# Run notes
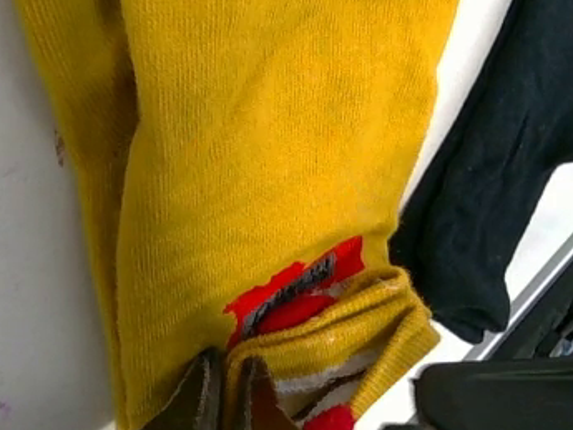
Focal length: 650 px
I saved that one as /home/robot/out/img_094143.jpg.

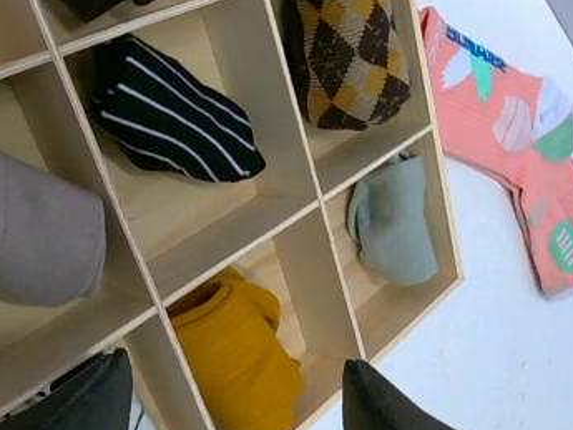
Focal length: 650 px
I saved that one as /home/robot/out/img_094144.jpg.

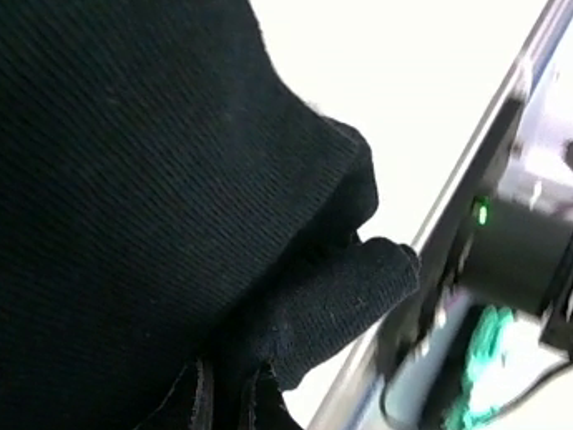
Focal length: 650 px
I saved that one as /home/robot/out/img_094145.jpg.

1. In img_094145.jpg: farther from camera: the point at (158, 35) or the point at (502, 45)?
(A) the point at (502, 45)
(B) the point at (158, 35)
A
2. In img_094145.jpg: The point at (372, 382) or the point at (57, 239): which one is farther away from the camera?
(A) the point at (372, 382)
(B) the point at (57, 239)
A
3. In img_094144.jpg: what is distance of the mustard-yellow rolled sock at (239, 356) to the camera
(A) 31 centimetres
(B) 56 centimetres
A
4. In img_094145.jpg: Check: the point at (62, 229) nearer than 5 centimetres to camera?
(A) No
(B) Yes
A
